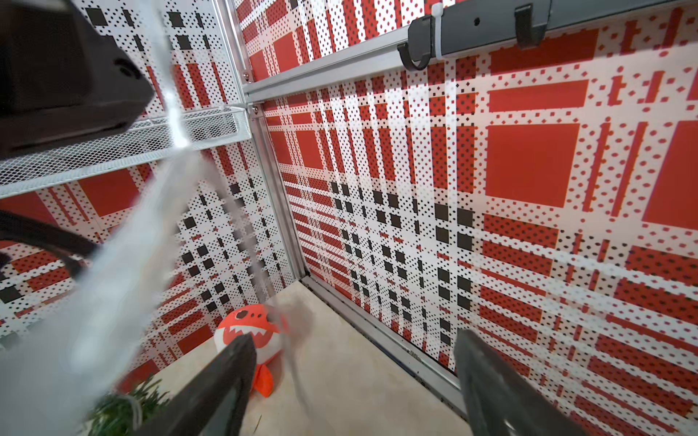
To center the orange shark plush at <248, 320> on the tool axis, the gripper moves 19 centimetres to the left and 28 centimetres down.
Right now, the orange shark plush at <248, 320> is 43 centimetres from the gripper tips.
